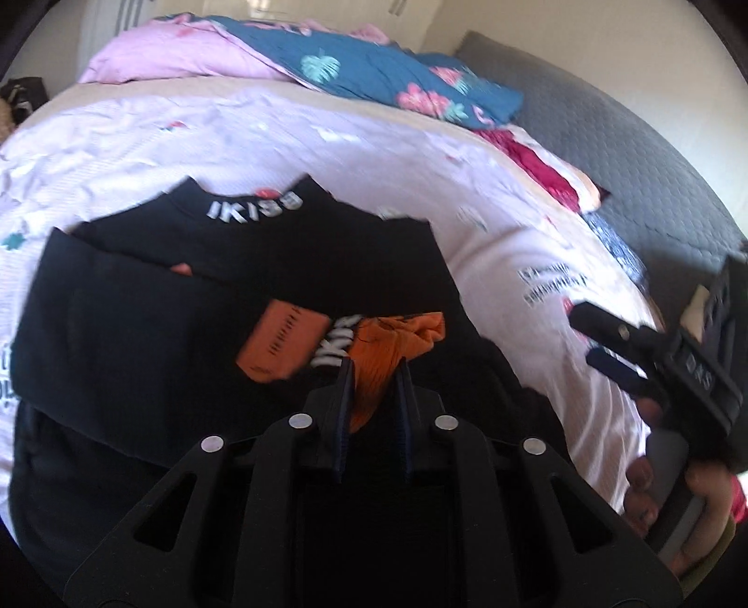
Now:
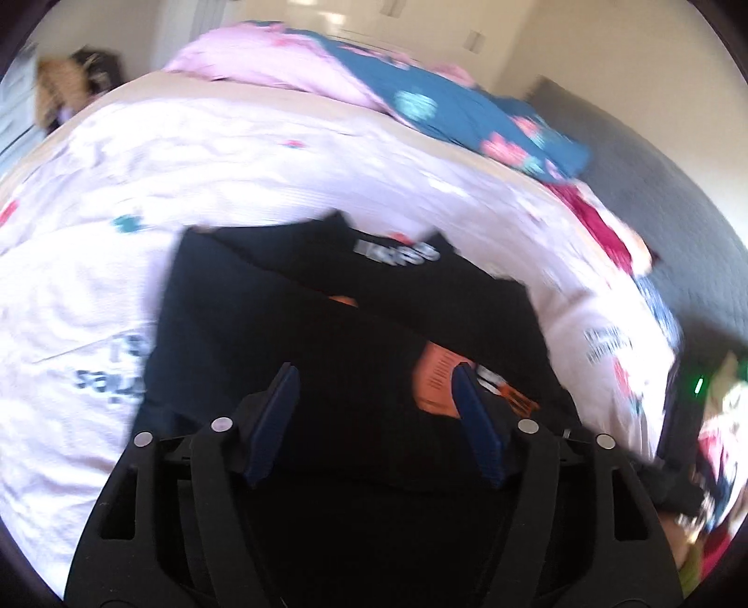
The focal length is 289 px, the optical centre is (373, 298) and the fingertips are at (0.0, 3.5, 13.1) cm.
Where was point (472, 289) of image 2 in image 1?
[353, 234]
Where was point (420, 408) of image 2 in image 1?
[250, 379]
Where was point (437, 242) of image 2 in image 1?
[305, 188]
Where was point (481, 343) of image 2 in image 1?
[362, 293]
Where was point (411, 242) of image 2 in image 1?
[277, 194]
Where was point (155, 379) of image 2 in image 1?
[19, 378]
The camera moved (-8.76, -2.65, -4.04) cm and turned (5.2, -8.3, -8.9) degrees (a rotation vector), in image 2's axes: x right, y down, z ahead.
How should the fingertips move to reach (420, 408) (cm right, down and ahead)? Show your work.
In image 1: (250, 379)
Lens distortion: too large to triangulate
Estimated depth ≈ 19.8 cm
Right of the camera ≈ 3.4 cm
Down from the camera ≈ 8.1 cm
Offset = (right, down, depth) - fingertips = (3.4, 8.1, 19.8) - (0.0, 3.5, 13.1) = (3.4, 4.6, 6.7) cm
If I closed now, would that point be between the fingertips? no
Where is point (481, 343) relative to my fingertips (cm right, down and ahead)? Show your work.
In image 1: (362, 293)
Lens distortion: too large to triangulate
Estimated depth ≈ 26.5 cm
Right of the camera ≈ 10.5 cm
Down from the camera ≈ 4.5 cm
Offset = (right, down, depth) - fingertips = (10.5, 4.5, 26.5) - (0.0, 3.5, 13.1) = (10.5, 1.0, 13.4) cm
If I closed now, would that point be between the fingertips? no
